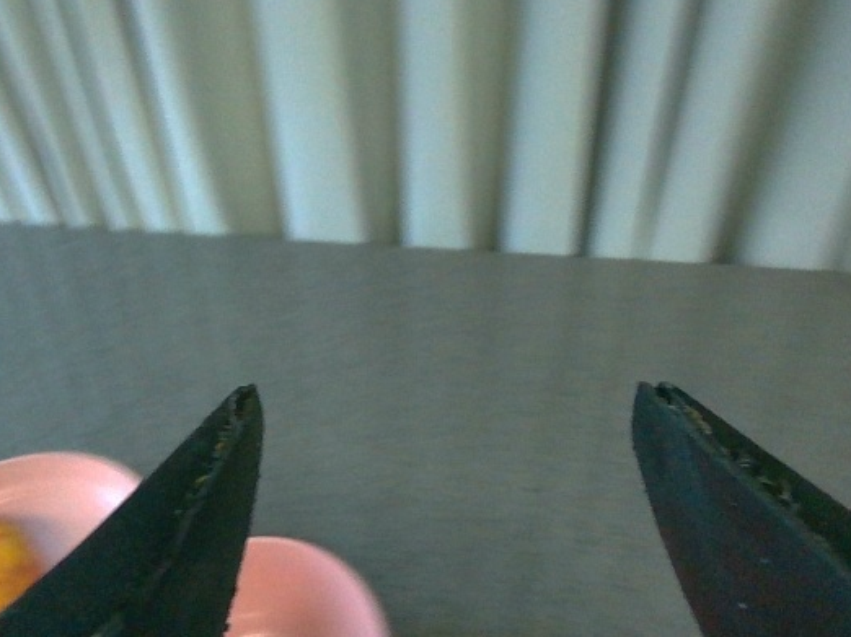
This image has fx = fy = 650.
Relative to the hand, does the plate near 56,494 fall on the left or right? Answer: Left.
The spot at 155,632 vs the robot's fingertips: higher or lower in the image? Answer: Lower.
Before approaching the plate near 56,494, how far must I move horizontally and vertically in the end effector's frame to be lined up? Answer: Left: 21.0 centimeters, then down: 26.6 centimeters.
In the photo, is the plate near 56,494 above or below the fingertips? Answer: Below.
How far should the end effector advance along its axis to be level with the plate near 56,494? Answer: 20.0 centimeters.
